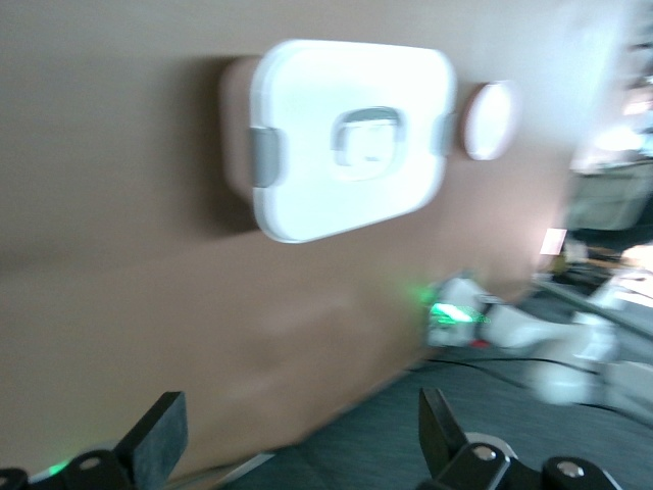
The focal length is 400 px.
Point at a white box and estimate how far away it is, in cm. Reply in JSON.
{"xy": [347, 143], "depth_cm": 51.0}
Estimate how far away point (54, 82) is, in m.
0.42
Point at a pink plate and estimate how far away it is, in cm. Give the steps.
Location: (488, 121)
Opposite edges: (480, 160), (500, 82)
Apparent span = √((500 - 480)² + (160 - 82)²) = 81 px
Actual span ≈ 18.4 cm
Distance from the camera = focal length × actual span / apparent span = 400 × 18.4 / 81 = 90.9 cm
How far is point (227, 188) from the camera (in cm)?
59.5
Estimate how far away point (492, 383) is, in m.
1.23
